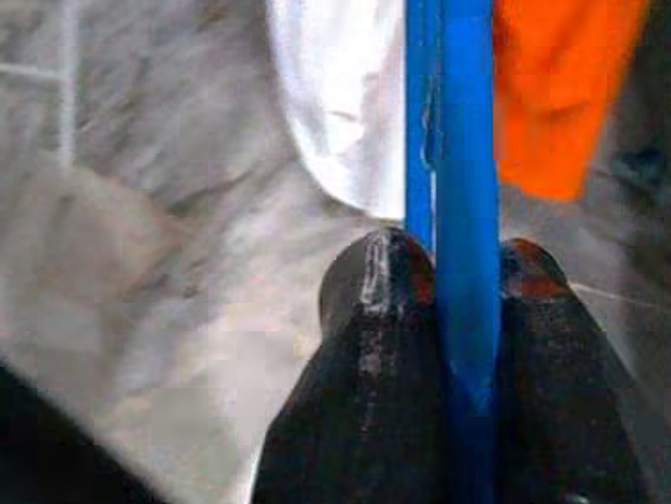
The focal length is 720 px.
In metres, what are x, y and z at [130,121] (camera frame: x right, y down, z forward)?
(-0.348, -0.223, 1.254)

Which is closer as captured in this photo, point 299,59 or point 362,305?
point 362,305

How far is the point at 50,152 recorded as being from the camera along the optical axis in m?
1.189

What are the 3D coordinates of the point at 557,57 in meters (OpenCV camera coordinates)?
(0.233, -0.202, 0.734)

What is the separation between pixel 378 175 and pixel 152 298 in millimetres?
355

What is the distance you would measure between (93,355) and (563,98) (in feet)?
2.157

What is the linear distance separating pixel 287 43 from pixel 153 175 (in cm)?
39.2

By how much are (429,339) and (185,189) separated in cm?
112.2

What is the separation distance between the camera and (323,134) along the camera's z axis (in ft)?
3.170

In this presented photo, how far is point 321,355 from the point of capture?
0.066m

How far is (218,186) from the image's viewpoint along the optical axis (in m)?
1.169

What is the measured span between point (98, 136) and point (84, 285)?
0.320 m

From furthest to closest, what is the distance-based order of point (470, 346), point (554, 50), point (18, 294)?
point (18, 294) → point (554, 50) → point (470, 346)

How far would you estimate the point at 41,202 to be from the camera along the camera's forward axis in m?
1.112

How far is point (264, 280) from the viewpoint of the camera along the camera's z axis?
1050mm

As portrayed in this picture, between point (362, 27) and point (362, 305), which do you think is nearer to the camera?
point (362, 305)

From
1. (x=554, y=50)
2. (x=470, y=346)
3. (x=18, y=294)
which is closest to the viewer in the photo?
(x=470, y=346)

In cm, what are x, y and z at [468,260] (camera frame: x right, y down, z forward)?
(1.3, 0.1, 6.8)

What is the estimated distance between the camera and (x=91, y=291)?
1.011 m

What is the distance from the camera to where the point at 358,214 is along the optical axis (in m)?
1.152

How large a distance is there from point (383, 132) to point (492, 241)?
2.830 feet

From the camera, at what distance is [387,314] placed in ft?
0.222
